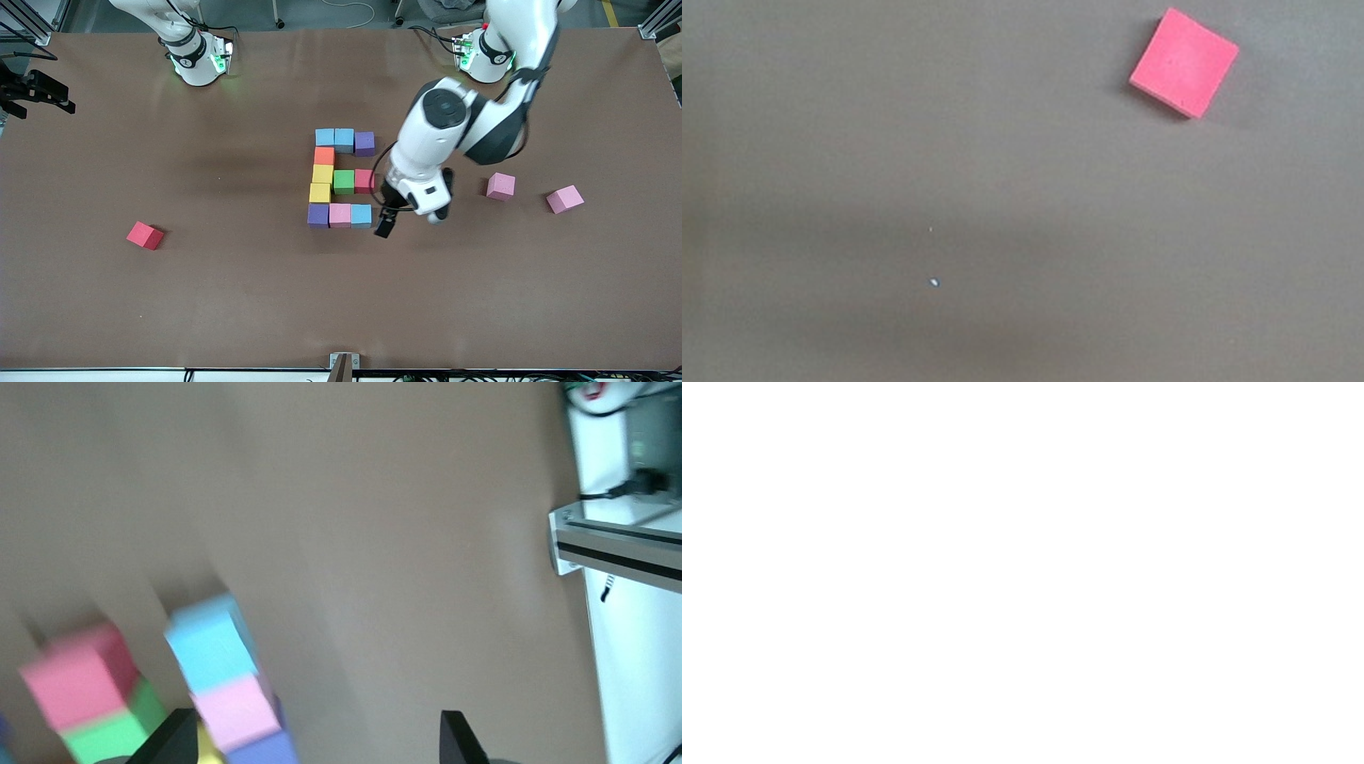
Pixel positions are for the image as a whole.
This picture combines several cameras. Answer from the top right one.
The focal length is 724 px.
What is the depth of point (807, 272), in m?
0.641
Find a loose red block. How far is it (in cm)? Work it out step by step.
Location: (1184, 62)
Edges: (1161, 104), (1205, 26)
Span in the image = √((1205 - 1161)² + (104 - 26)²) = 90 px
Actual span ≈ 6.5 cm
Distance from the camera = focal length · actual span / span in the image = 724 · 6.5 / 90 = 52.3 cm
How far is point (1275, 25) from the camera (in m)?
0.581
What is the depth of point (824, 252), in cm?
63.6
